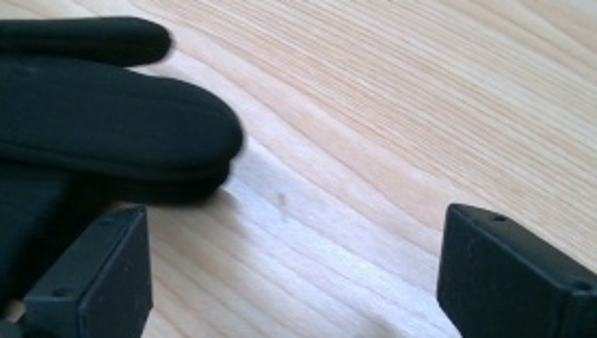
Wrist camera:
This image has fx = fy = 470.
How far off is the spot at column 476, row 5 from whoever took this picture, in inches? 7.9 in.
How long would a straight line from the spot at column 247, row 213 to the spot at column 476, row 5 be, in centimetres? 13.1 cm.
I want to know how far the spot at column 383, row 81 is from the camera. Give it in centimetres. 17.2 cm.
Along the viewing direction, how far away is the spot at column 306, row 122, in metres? 0.159 m.
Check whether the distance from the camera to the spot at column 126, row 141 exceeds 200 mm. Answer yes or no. No.
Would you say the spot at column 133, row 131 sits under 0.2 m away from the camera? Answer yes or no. Yes.
